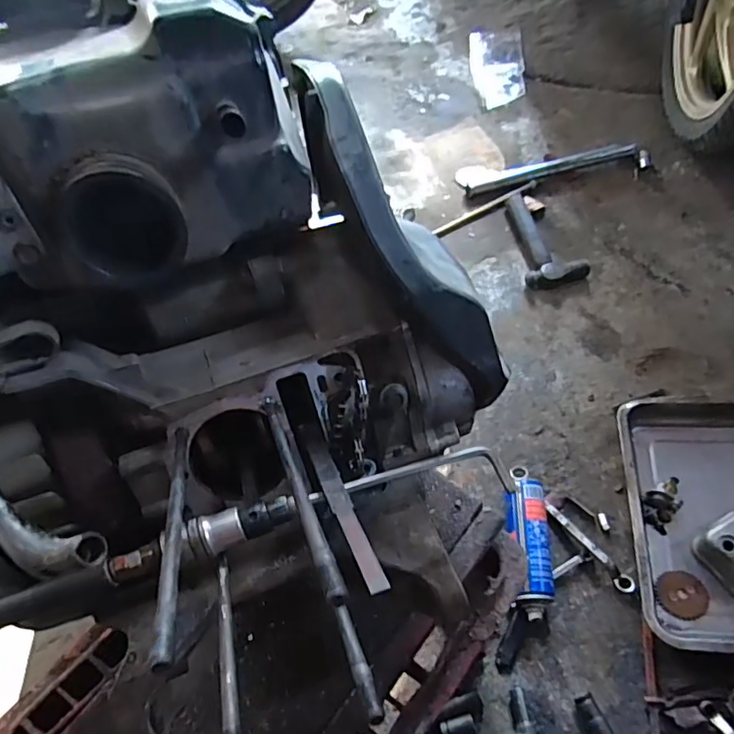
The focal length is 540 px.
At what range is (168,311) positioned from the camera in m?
0.330

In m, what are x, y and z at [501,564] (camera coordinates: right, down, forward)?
(0.120, 0.177, 0.457)

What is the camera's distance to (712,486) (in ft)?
2.403

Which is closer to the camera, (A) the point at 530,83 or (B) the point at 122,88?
(B) the point at 122,88

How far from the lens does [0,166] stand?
0.259m

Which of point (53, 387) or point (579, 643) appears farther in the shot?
point (579, 643)

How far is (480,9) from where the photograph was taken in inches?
53.80

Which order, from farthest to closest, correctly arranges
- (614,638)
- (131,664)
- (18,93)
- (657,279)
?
(657,279) > (614,638) > (131,664) > (18,93)

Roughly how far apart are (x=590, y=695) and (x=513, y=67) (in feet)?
3.851

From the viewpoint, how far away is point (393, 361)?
32.5 centimetres

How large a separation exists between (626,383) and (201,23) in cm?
77.5

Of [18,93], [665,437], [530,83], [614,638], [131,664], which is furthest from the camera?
[530,83]

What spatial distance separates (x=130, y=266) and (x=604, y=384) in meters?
0.762

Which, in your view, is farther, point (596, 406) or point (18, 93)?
point (596, 406)

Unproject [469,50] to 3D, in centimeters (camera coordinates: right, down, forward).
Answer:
(22.9, -67.7, 130.2)

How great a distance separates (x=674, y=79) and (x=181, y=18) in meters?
1.173

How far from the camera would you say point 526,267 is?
38.48 inches

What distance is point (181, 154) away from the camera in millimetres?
279

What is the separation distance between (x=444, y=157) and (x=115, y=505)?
3.317 ft

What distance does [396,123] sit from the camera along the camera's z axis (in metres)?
1.214

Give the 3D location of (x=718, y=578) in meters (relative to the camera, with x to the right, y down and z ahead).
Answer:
(0.454, 0.276, 0.659)

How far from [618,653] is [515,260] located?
0.651 meters

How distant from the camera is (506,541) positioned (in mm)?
471
